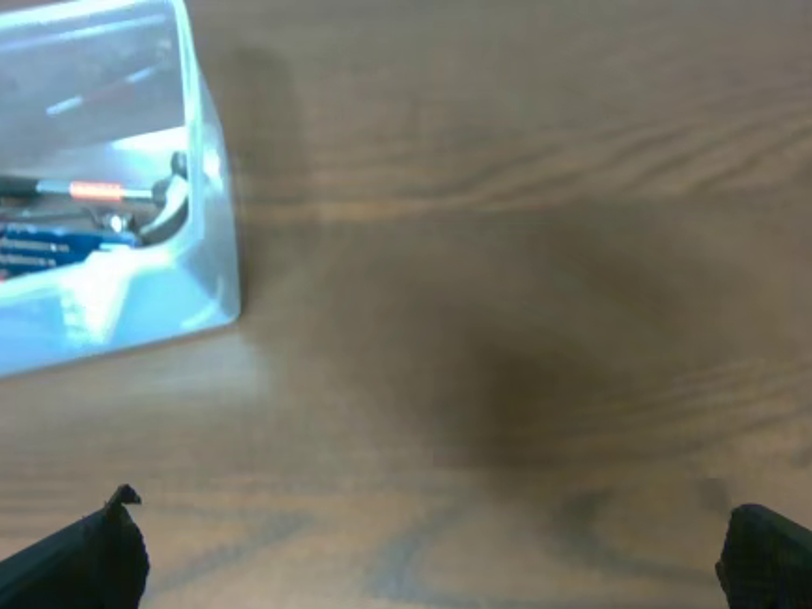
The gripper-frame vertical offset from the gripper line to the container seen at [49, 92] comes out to 5.3 cm up.
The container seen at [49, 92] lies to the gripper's left.
